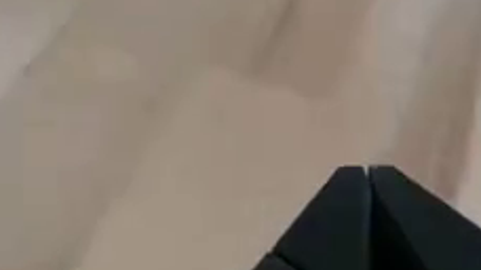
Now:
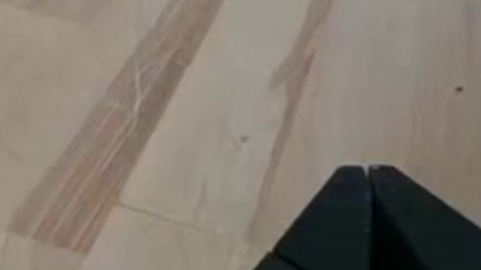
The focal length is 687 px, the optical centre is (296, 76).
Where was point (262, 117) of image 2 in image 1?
out of view
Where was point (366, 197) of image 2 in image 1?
on the gripper
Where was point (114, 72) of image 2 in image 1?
hidden
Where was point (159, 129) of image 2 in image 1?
out of view
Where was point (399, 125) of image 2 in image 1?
out of view
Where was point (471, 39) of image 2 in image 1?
out of view
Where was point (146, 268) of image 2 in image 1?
out of view
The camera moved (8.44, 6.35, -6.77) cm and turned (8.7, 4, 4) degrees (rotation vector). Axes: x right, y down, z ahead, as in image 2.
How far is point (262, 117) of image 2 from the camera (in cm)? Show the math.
Match in image 1: out of view, so can't triangulate
Estimated depth ≈ 26.7 cm
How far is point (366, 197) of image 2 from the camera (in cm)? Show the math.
Match in image 1: it moves with the camera, so can't triangulate
Estimated depth ≈ 9.1 cm
